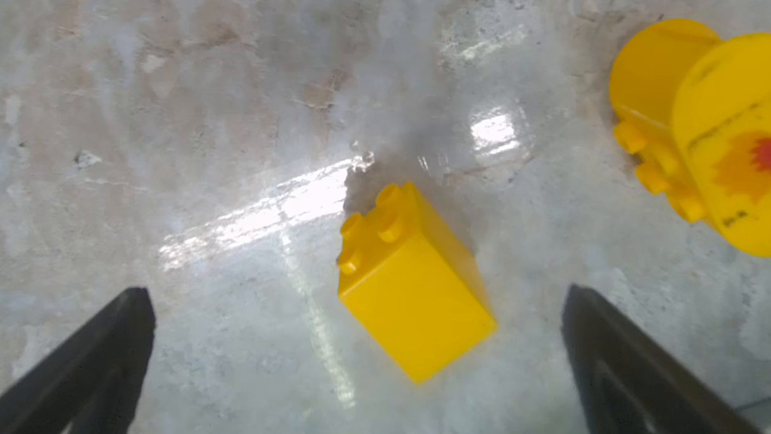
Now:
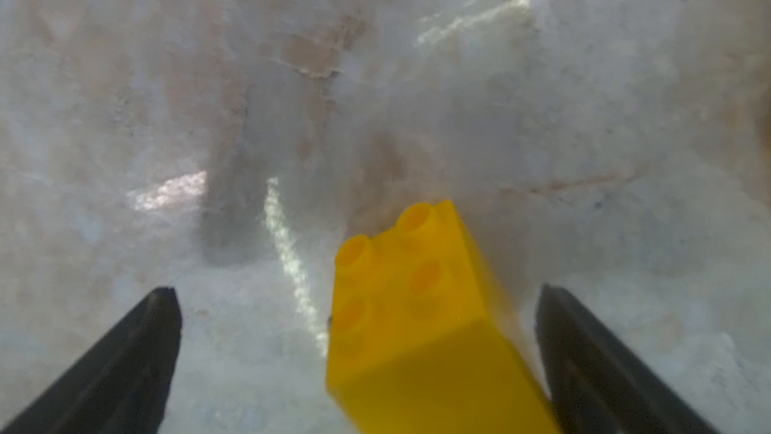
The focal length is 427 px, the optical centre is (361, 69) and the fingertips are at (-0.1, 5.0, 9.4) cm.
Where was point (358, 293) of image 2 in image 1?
[352, 244]
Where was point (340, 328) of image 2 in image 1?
[343, 265]
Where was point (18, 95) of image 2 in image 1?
[133, 135]
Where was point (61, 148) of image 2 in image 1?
[159, 168]
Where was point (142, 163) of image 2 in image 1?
[211, 174]
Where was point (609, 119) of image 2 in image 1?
[507, 121]
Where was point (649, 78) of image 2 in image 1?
[527, 93]
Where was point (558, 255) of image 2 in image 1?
[490, 217]
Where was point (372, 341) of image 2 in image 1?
[361, 263]
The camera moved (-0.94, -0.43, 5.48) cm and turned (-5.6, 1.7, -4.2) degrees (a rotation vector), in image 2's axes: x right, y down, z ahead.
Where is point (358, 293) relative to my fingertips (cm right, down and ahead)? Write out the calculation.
In image 1: (352, 244)
Lens distortion: small
With the camera's turn undone = (352, 244) rotated by (5.6, -1.7, 4.2) degrees = (329, 196)
Parallax in y = 196 - 293 = -97 px
Pixels from centre = 196 - 69 = 127 px
Depth = (focal length * move down - pixels from centre * move ahead) / parallax = (427 * (-0.43) - 127 * 5.48) / (-97) = (-183.61 - 695.96) / (-97) = -879.57 / (-97) = 9.1 cm
Right of the camera ≈ 0.0 cm
Down from the camera ≈ 4.5 cm
From the fingertips = (right, down, depth) - fingertips = (0.0, 4.5, 9.1) - (-0.1, 5.0, 9.4) = (0.1, -0.5, -0.3) cm
Would the fingertips close on that exact spot? yes
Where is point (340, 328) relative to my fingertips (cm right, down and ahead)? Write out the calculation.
In image 1: (343, 265)
Lens distortion: small
With the camera's turn undone = (343, 265) rotated by (5.6, -1.7, 4.2) degrees = (319, 215)
Parallax in y = 215 - 328 = -113 px
Pixels from centre = 215 - 69 = 146 px
Depth = (focal length * move down - pixels from centre * move ahead) / parallax = (427 * (-0.43) - 146 * 5.48) / (-113) = (-183.61 - 800.08) / (-113) = -983.69 / (-113) = 8.7 cm
Right of the camera ≈ -0.4 cm
Down from the camera ≈ 5.0 cm
From the fingertips = (right, down, depth) - fingertips = (-0.4, 5.0, 8.7) - (-0.1, 5.0, 9.4) = (-0.3, 0.0, -0.7) cm
Would the fingertips close on that exact spot? yes
